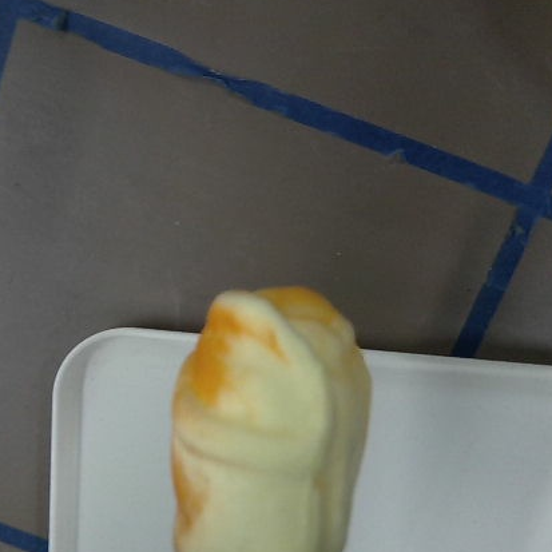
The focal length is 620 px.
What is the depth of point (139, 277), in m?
0.279
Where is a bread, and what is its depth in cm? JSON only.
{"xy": [273, 384], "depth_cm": 15.1}
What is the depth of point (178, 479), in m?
0.158
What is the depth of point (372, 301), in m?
0.273
